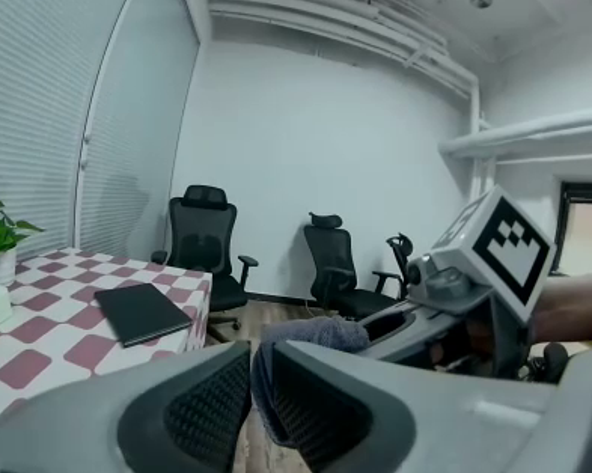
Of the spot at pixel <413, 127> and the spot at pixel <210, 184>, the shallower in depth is the spot at pixel <210, 184>.
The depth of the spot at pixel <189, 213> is 1.59 m.
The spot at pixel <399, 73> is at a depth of 2.35 m.
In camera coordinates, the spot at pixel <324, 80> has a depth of 2.13 m.
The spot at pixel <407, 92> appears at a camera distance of 2.40 m.
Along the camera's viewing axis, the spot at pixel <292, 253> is 2.27 m out.
